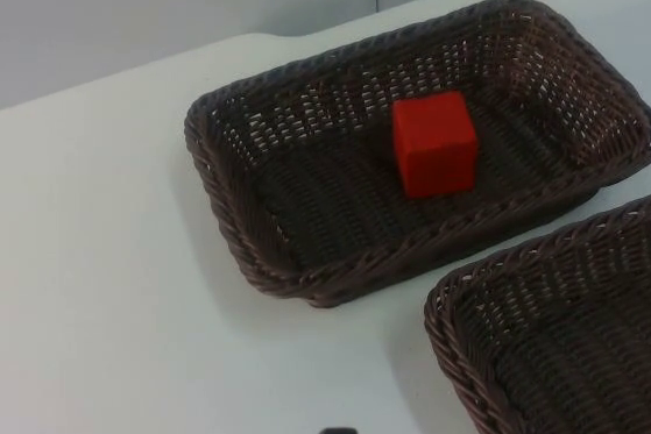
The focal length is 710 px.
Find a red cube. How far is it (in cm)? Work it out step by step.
Pixel: (433, 128)
Edges: (427, 96), (444, 193)
Apparent size = √((444 - 427)² + (193 - 96)²) = 98 px
Physical size ≈ 6.7 cm
Depth = focal length · physical size / apparent size = 710 · 6.7 / 98 = 48.5 cm
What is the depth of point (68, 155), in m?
0.58
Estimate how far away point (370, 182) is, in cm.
52.8
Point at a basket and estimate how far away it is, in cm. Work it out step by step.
Pixel: (291, 144)
Edges: (218, 218), (614, 70)
Apparent size = √((614 - 218)² + (218 - 70)²) = 423 px
Physical size ≈ 29.4 cm
Depth = focal length · physical size / apparent size = 710 · 29.4 / 423 = 49.3 cm
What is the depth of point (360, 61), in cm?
53.1
